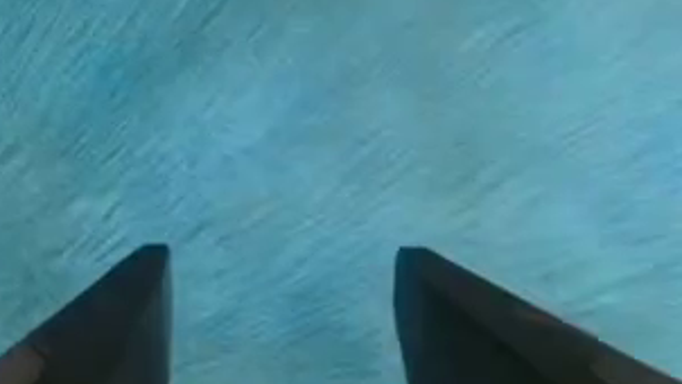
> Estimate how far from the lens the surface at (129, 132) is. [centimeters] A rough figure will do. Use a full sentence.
Along the camera's viewing axis, the surface at (129, 132) is 14 cm out.
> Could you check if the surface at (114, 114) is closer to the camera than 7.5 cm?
No.
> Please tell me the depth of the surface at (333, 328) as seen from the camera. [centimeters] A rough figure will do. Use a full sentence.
In this image, the depth of the surface at (333, 328) is roughly 15 cm.
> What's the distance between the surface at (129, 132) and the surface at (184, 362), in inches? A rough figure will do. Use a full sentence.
Between the surface at (129, 132) and the surface at (184, 362), the distance is 2 in.
